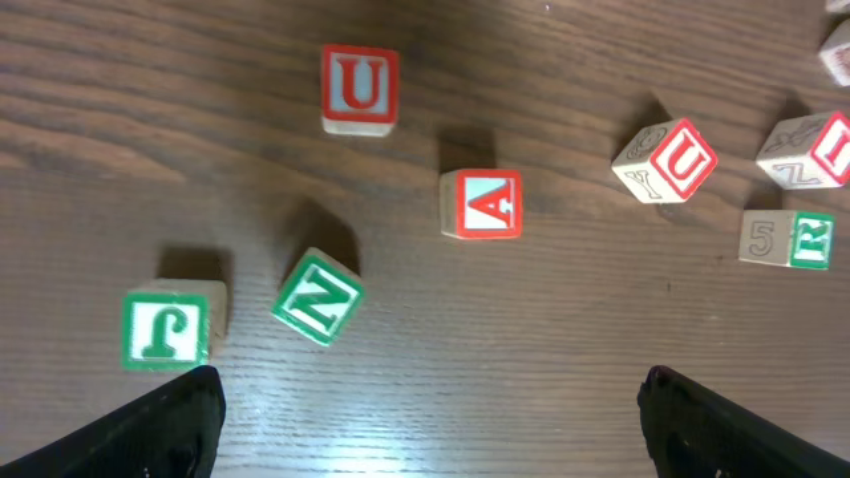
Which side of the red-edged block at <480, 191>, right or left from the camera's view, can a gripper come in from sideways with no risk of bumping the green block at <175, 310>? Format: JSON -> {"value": "right"}
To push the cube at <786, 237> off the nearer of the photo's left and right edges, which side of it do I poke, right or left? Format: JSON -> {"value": "left"}
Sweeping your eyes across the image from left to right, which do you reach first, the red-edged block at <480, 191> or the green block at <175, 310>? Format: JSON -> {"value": "the green block"}
